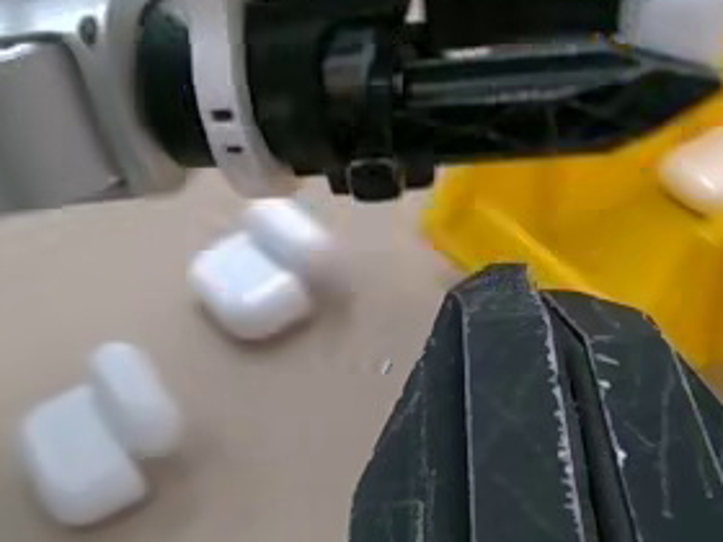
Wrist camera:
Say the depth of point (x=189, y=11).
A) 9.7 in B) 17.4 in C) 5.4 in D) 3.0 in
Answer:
A
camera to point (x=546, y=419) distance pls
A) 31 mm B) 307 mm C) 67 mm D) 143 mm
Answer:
C
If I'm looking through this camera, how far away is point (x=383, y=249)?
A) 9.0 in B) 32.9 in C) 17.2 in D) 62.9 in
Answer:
C
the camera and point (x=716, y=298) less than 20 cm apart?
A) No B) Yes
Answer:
A
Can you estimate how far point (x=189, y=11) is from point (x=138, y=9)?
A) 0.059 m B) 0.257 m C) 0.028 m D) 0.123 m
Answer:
C
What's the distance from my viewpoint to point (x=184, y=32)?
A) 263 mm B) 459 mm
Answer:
A
